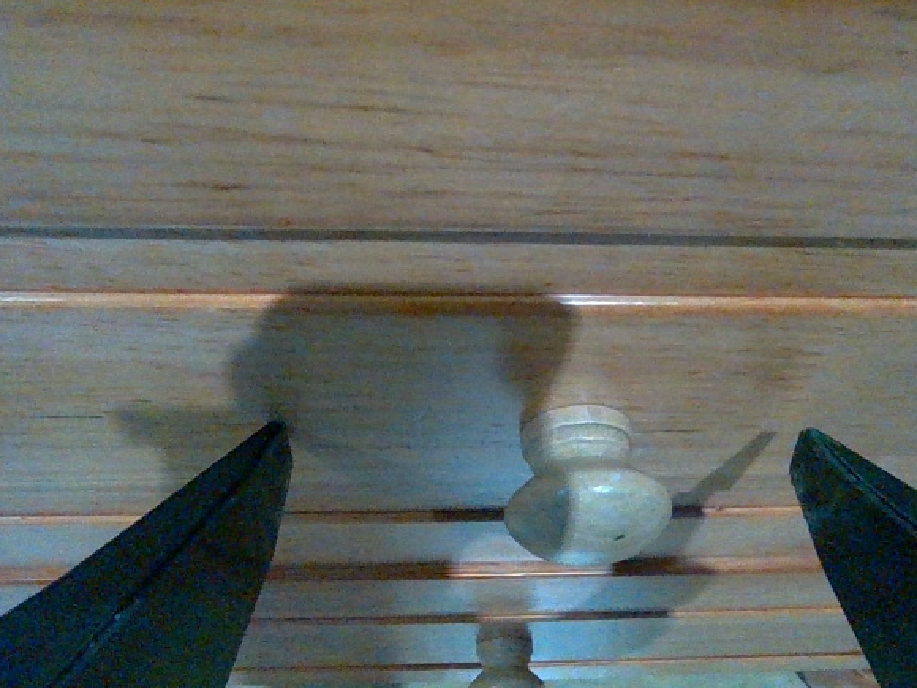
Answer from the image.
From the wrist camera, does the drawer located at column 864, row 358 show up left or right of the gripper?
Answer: The drawer located at column 864, row 358? right.
